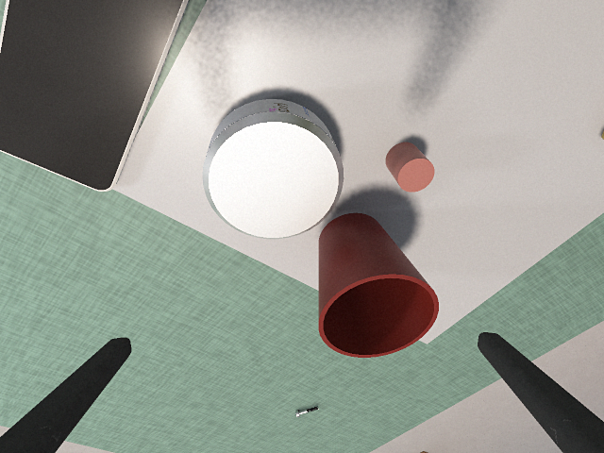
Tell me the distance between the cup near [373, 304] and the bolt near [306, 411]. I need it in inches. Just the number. 8.9
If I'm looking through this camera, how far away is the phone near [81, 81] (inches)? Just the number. 7.6
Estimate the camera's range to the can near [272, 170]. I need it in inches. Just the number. 8.1
